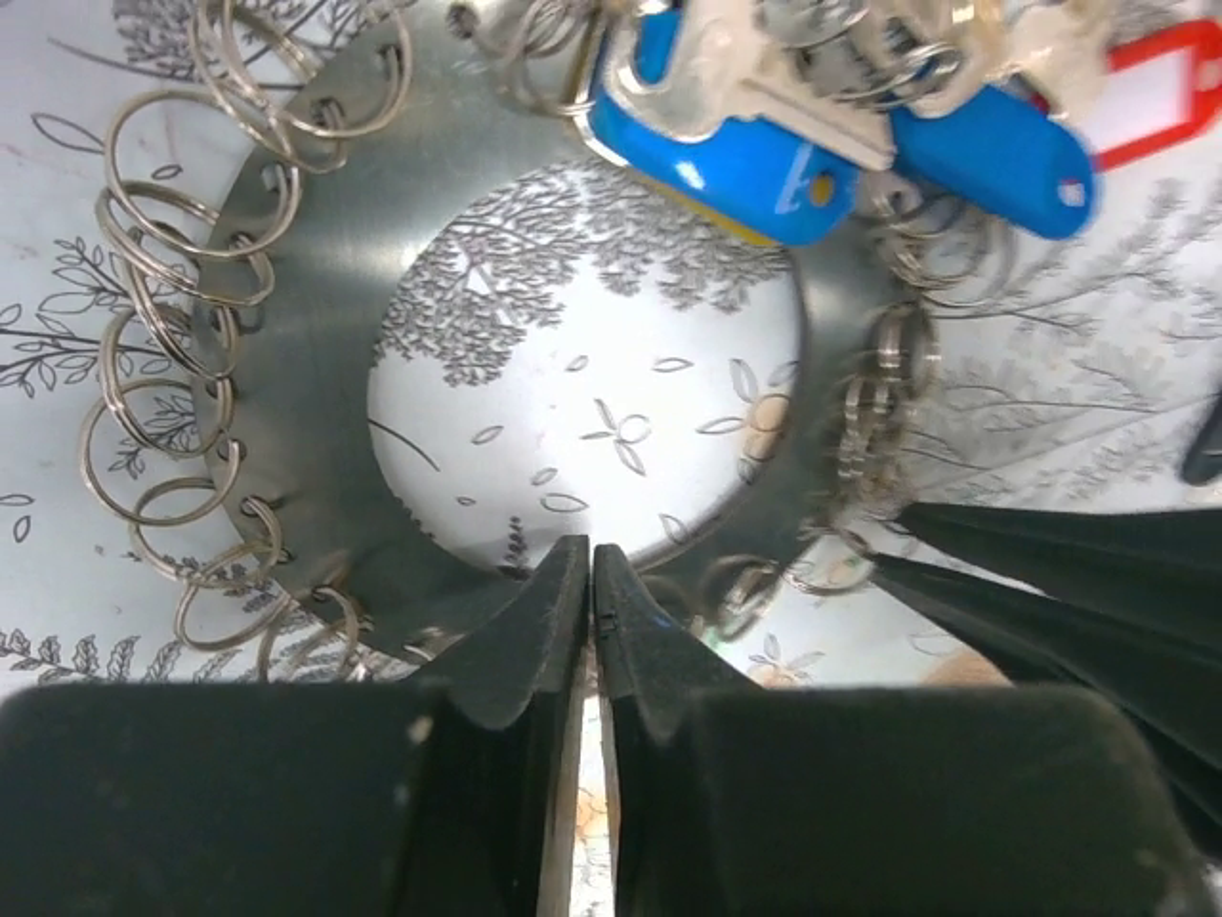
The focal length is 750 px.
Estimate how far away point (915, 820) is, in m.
0.030
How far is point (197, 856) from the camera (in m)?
0.029
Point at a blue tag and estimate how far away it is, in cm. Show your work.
Pixel: (995, 151)
Endpoints: (974, 202), (1020, 99)
Size in pixels = √((1020 − 974)² + (202 − 99)²) = 113 px
True size ≈ 1.9 cm
Depth = focal length × true size ÷ size in pixels = 750 × 1.9 ÷ 113 = 12.6 cm
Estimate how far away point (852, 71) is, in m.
0.121
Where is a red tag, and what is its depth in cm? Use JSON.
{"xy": [1159, 96], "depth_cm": 15.2}
